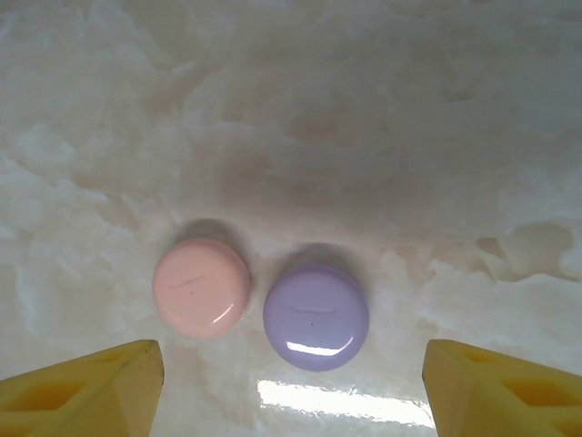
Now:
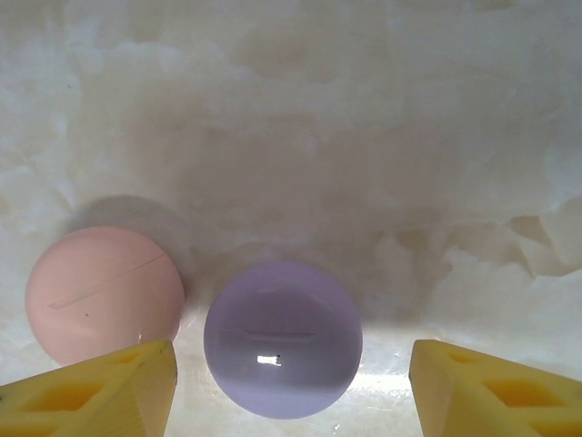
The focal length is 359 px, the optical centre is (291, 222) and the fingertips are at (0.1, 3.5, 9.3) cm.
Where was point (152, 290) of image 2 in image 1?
[232, 279]
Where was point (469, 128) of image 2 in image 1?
[445, 177]
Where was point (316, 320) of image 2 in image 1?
[336, 300]
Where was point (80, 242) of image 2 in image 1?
[188, 247]
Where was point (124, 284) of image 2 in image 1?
[215, 274]
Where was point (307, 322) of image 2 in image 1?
[331, 302]
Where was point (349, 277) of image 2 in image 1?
[362, 277]
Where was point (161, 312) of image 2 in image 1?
[237, 294]
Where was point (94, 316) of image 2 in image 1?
[195, 294]
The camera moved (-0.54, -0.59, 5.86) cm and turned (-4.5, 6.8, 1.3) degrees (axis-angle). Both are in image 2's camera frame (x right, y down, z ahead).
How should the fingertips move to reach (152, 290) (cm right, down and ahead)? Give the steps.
Match in image 1: (232, 279)
Lens distortion: small
Without the rotation = (232, 279) rotated by (4.5, -6.8, -1.3) degrees = (189, 253)
Parallax in x = 189 - 152 = 37 px
Pixels from centre = 189 - 291 = -102 px
Depth = (focal length * move right - pixels from centre * move ahead) / parallax = (359 * (-0.54) - (-102) * 5.86) / 37 = (-193.86 - (-597.72)) / 37 = 403.86 / 37 = 10.9 cm
Right of the camera = (x - centre x) * depth / focal length = (152 - 291) * 10.9 / 359 = -4.2 cm
Down from the camera = (y - centre y) * depth / focal length = (290 - 222) * 10.9 / 359 = 2.1 cm
From the fingertips = (right, down, depth) - fingertips = (-4.2, 2.1, 10.9) - (0.1, 3.5, 9.3) = (-4.3, -1.4, 1.6) cm
If I closed now, would that point be between the fingertips? no
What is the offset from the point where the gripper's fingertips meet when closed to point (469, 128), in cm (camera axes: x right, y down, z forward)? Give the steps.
Match in image 1: (445, 177)
Lens distortion: small
Without the rotation = (445, 177) rotated by (4.5, -6.8, -1.3) degrees = (397, 148)
Parallax in x = 397 - 469 = -72 px
Pixels from centre = 397 - 291 = 106 px
Depth = (focal length * move right - pixels from centre * move ahead) / parallax = (359 * (-0.54) - 106 * 5.86) / (-72) = (-193.86 - 621.16) / (-72) = -815.02 / (-72) = 11.3 cm
Right of the camera = (x - centre x) * depth / focal length = (469 - 291) * 11.3 / 359 = 5.6 cm
Down from the camera = (y - centre y) * depth / focal length = (128 - 222) * 11.3 / 359 = -3.0 cm
From the fingertips = (right, down, depth) - fingertips = (5.6, -3.0, 11.3) - (0.1, 3.5, 9.3) = (5.5, -6.5, 2.0) cm
If I closed now, would that point be between the fingertips? no
